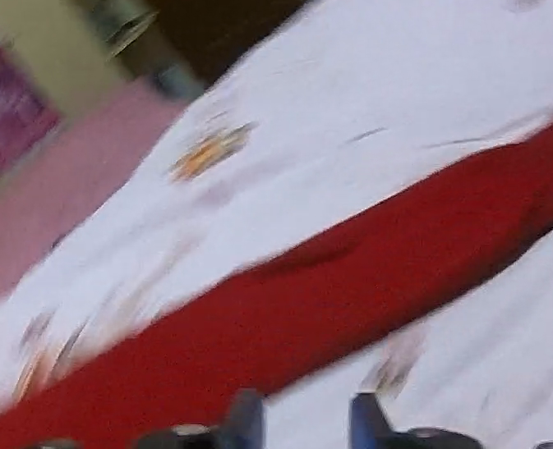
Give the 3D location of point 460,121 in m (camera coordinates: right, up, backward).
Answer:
(0.106, 0.061, -0.344)

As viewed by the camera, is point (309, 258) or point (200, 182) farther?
point (200, 182)

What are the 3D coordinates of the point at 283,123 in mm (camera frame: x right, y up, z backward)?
(5, 80, -484)

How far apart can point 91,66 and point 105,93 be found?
0.458ft

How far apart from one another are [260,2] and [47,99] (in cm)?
140.8

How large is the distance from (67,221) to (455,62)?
115.4cm

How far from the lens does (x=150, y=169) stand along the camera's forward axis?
589 mm

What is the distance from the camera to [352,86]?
0.456 meters

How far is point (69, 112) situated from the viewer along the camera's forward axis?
2622 mm

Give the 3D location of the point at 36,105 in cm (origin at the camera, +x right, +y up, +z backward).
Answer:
(-106.2, 53.5, -254.3)

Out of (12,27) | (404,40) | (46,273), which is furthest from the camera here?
(12,27)

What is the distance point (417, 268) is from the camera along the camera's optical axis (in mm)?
281

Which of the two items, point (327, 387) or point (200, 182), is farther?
point (200, 182)

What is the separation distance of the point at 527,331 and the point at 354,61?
0.315 metres

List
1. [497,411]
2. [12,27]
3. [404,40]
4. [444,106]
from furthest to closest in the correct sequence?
[12,27]
[404,40]
[444,106]
[497,411]

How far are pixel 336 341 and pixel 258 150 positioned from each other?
0.764ft

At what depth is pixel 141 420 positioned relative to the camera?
1.023ft

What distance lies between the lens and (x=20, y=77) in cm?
247.5

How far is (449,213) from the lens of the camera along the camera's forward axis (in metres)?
0.295

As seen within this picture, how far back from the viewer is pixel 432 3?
1.532ft

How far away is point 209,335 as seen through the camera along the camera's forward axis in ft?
1.103

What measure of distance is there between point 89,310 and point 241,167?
6.30 inches

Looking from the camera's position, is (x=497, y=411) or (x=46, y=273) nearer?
(x=497, y=411)
